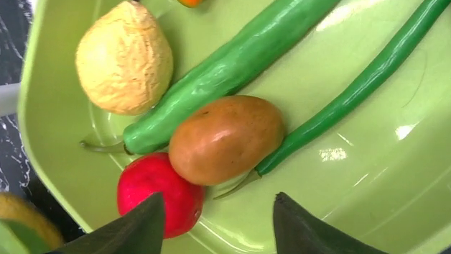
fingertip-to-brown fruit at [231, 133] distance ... 0.06 meters
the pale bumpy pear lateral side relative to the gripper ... Left
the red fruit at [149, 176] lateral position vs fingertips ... Left: 0.05 meters
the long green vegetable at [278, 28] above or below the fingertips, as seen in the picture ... Above
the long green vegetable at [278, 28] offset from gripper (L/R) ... Right: 0.04 meters
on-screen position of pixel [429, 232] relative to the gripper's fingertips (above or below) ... Below
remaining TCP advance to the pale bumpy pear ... 0.11 meters
